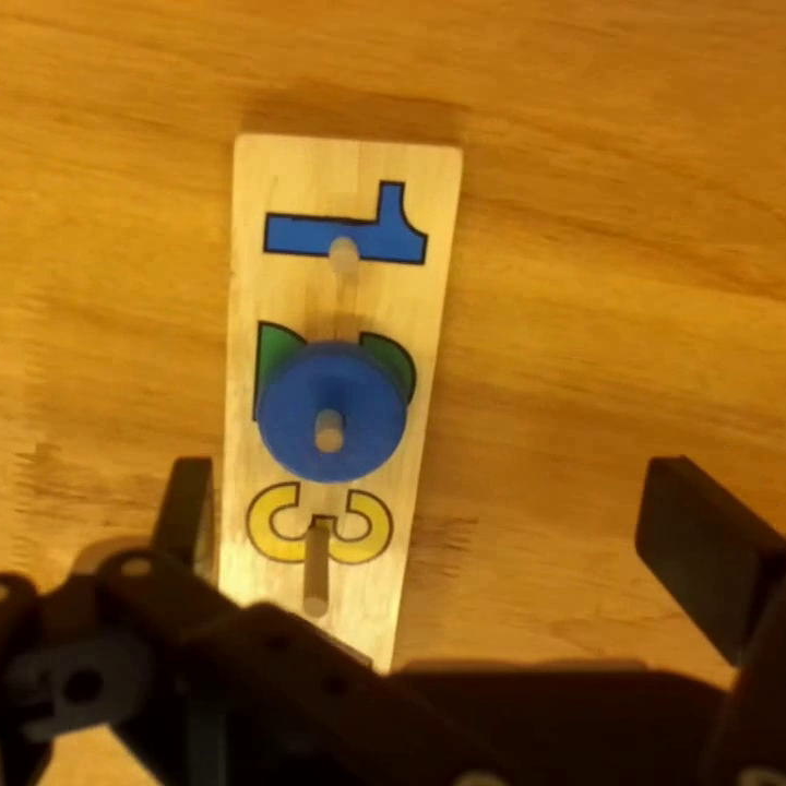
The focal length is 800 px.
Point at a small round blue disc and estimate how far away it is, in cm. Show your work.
Position in the image: (333, 380)
Edge pixels: (284, 468), (378, 361)
Apparent size = √((378 - 284)² + (468 - 361)²) = 142 px
Actual size ≈ 3.7 cm
Depth = focal length · actual size / apparent size = 800 · 3.7 / 142 = 20.8 cm
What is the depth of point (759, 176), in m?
0.197
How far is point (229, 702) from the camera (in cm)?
8.9
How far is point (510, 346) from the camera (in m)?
0.217
